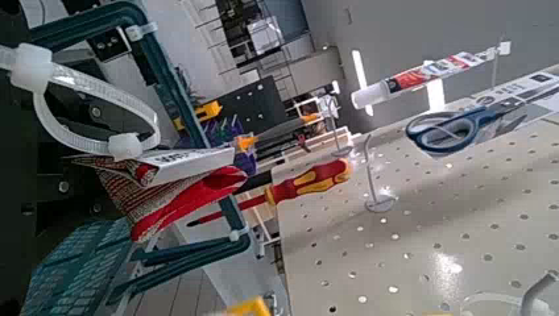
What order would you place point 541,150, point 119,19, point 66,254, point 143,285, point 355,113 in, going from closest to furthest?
point 119,19 < point 143,285 < point 66,254 < point 541,150 < point 355,113

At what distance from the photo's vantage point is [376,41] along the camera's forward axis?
3.693 m

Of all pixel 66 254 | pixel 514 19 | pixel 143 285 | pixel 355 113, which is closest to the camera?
pixel 143 285

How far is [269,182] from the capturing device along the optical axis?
1.752 feet

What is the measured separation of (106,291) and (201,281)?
1.612ft

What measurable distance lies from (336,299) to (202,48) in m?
3.679

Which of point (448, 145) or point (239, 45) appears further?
point (239, 45)

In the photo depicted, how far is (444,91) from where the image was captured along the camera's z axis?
2.732 m

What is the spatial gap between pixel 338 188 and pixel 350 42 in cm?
459.6

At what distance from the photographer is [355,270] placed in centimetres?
28.6

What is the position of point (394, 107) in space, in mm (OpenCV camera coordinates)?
(1522, -705, 3798)

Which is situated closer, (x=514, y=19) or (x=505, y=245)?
(x=505, y=245)

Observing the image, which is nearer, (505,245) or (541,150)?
(505,245)

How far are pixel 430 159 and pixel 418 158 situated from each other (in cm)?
1.7

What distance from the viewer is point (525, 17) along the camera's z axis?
5.802 ft

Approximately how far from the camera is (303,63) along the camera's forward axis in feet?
17.758

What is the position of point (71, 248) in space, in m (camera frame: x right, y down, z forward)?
(-0.241, 0.102, 0.326)

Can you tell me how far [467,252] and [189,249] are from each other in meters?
0.255

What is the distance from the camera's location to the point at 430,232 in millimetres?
295

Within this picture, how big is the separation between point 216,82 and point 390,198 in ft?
11.191

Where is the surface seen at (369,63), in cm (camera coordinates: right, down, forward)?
(128.7, -139.5, 411.4)

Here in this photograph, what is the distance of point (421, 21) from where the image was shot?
271.9 centimetres

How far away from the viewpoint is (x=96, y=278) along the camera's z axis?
10.32 inches
